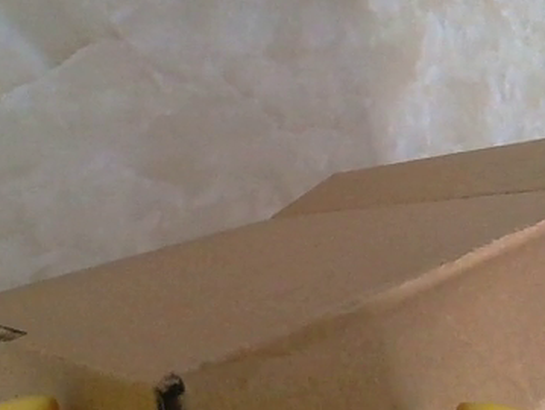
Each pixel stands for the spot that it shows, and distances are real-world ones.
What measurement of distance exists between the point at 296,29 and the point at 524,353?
203 millimetres

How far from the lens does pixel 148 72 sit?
0.237 metres

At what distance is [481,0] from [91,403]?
0.397 m

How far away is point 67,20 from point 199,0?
62 millimetres

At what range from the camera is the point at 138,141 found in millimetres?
235

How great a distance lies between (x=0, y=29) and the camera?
200 mm

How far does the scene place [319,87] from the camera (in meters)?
0.302

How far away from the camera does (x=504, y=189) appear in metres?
0.196

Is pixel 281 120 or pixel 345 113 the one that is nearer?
pixel 281 120

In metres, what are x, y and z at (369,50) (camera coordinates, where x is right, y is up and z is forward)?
(0.053, 0.084, 0.328)

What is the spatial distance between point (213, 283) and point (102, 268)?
8.7cm

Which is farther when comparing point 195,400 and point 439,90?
point 439,90

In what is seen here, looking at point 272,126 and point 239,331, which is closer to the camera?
point 239,331

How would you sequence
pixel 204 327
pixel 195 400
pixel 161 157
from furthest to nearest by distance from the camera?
1. pixel 161 157
2. pixel 204 327
3. pixel 195 400

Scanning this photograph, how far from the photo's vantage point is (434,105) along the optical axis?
1.215 feet

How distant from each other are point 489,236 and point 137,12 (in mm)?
164

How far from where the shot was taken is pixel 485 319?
123mm

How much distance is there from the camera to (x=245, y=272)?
0.143 metres

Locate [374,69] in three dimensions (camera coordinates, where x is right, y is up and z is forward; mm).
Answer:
(56, 74, 330)

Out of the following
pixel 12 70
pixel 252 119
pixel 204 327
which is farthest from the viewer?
pixel 252 119

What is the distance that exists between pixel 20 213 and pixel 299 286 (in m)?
0.128

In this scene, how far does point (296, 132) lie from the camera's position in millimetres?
292

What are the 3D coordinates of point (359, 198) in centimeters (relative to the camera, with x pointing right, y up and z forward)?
(3.6, 0.3, 25.1)
